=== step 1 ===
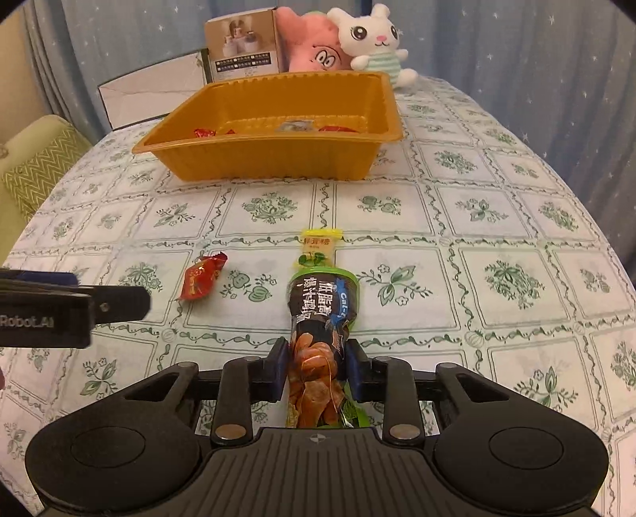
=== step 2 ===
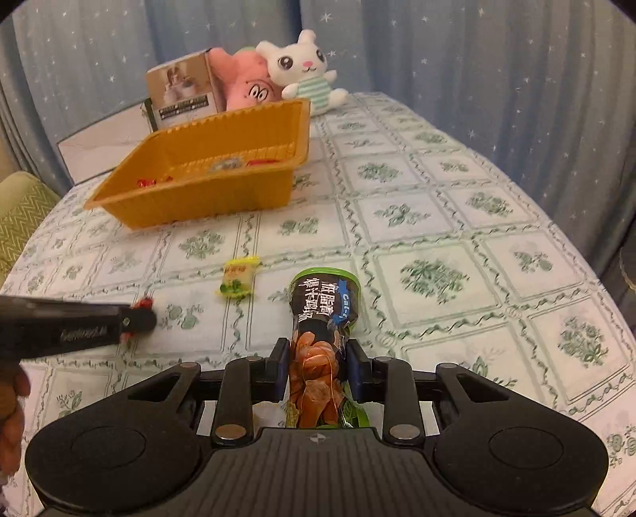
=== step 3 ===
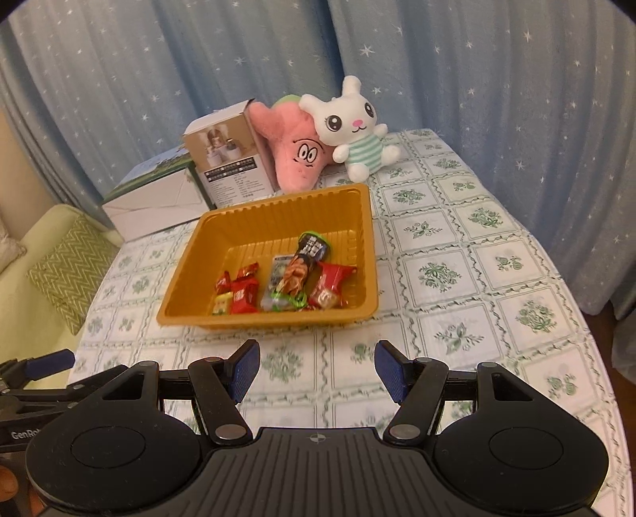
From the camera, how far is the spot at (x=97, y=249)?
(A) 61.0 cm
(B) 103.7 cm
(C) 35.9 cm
(B)
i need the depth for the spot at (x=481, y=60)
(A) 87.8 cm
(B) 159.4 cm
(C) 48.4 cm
(C)
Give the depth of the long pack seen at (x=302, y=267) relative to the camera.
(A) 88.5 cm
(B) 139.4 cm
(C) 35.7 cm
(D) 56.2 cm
(C)
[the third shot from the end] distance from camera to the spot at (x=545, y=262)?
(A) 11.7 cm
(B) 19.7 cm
(B)
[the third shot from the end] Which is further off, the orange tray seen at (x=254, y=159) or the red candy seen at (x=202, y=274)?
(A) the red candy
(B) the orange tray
(B)
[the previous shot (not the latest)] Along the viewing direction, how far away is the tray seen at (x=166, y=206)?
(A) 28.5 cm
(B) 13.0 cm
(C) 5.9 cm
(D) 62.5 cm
(A)
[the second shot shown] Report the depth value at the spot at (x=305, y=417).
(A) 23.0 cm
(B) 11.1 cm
(B)
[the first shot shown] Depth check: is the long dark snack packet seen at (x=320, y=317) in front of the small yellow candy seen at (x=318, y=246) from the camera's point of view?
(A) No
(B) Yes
(B)
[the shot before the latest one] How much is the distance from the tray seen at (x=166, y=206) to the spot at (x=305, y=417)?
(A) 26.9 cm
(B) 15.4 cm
(A)
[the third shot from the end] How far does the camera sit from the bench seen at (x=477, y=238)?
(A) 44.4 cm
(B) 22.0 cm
(B)
